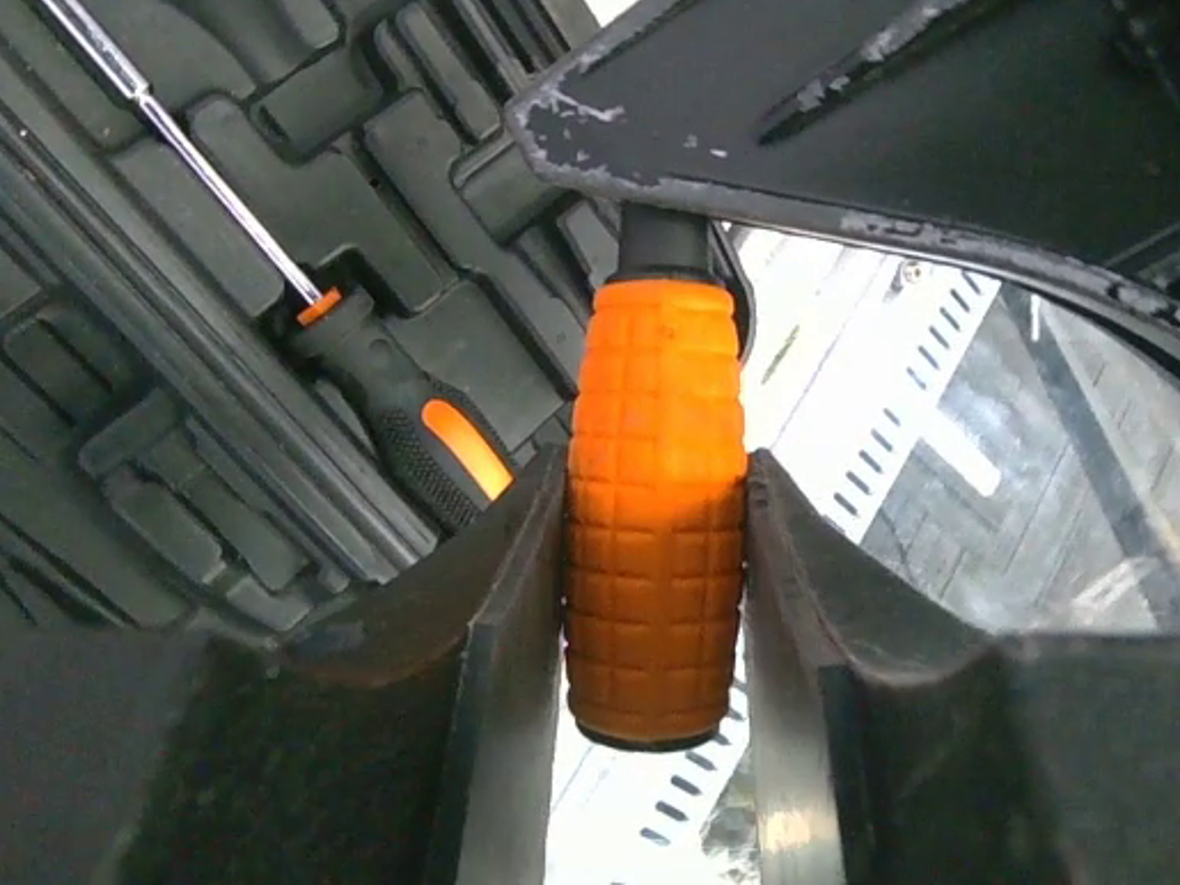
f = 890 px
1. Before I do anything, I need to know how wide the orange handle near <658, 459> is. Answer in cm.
about 2.1 centimetres
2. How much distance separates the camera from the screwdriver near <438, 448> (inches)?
about 10.1 inches
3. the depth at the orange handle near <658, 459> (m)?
about 0.117 metres
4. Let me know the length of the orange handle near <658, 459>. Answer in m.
about 0.061 metres
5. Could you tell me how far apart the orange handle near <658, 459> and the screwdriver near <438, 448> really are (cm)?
about 15.5 centimetres
